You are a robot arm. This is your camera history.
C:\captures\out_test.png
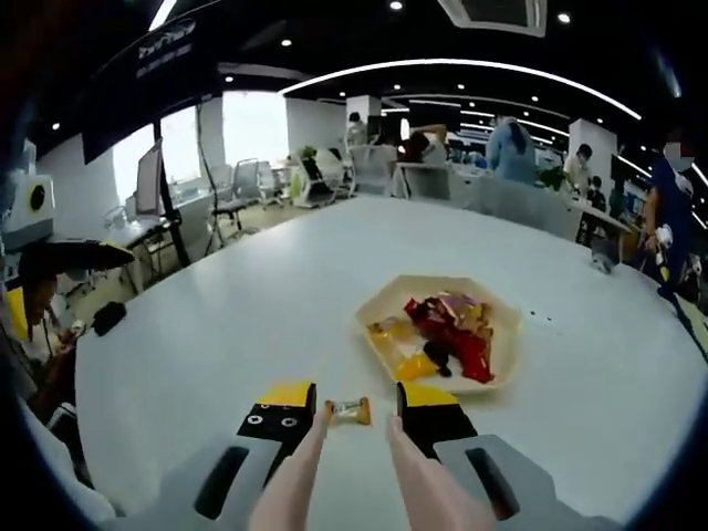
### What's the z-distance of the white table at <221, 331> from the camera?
approximately 28.8 cm

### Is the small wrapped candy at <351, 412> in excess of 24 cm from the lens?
no

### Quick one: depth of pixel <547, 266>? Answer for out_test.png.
approximately 44.1 cm

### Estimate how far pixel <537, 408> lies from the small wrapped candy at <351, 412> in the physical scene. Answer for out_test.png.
approximately 20.1 cm

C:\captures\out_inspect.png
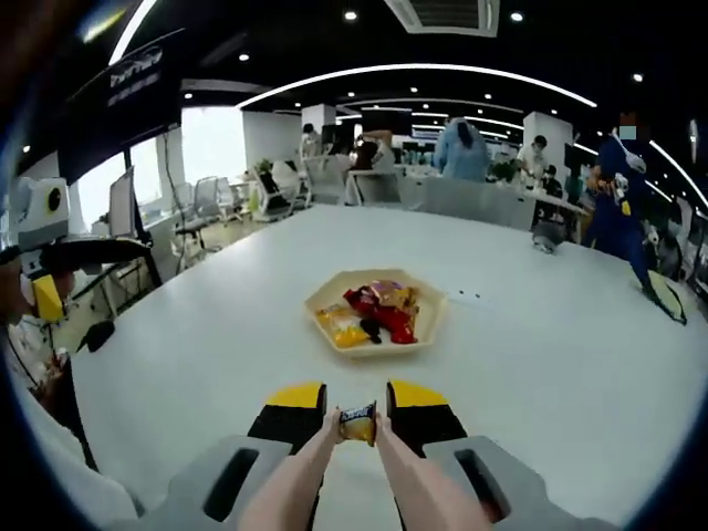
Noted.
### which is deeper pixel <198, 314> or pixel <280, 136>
pixel <280, 136>

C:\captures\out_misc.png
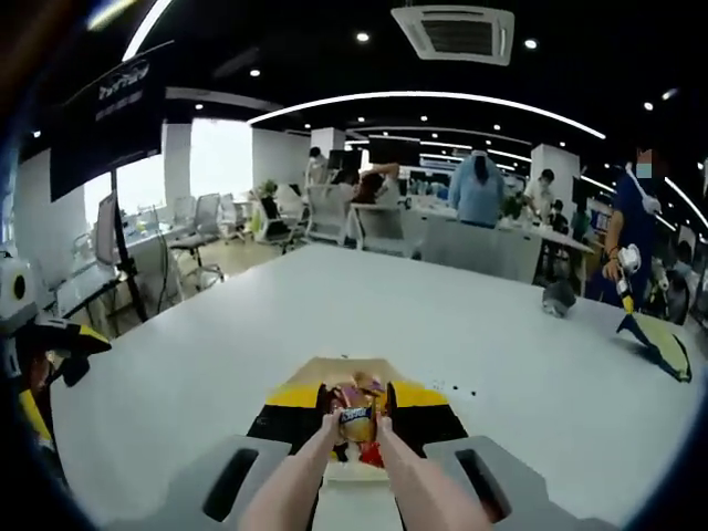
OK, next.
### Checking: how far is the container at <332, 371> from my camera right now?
approximately 34.2 cm

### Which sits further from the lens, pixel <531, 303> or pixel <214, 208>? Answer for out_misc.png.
pixel <214, 208>

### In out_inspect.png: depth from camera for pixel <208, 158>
approximately 382.7 cm

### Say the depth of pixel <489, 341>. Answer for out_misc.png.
approximately 43.5 cm

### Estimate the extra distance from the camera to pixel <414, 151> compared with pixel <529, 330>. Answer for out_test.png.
approximately 127.5 cm

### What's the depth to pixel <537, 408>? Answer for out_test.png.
approximately 16.5 cm

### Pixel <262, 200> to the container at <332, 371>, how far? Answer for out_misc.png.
approximately 221.5 cm

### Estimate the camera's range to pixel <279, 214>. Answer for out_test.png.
approximately 363.2 cm

